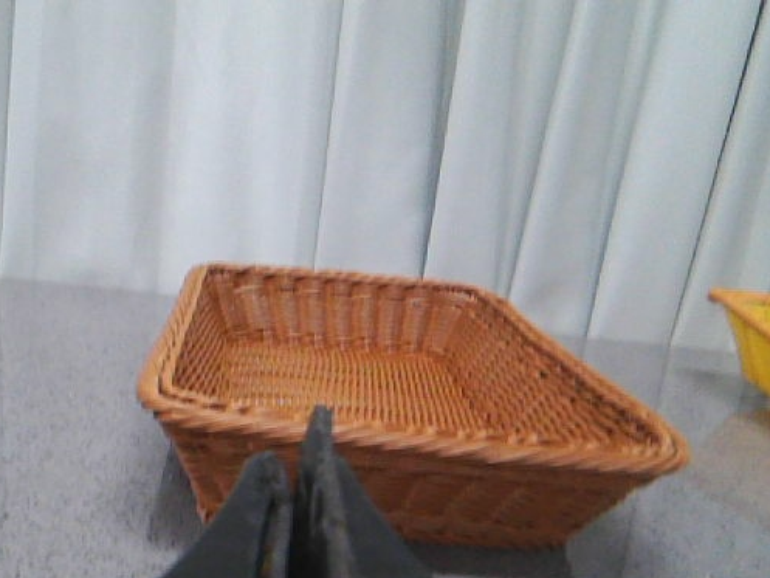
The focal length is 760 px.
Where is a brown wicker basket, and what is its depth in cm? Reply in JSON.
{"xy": [411, 395], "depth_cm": 52.4}
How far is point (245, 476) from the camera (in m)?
0.106
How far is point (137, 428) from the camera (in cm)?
44.7
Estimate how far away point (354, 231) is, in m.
0.780
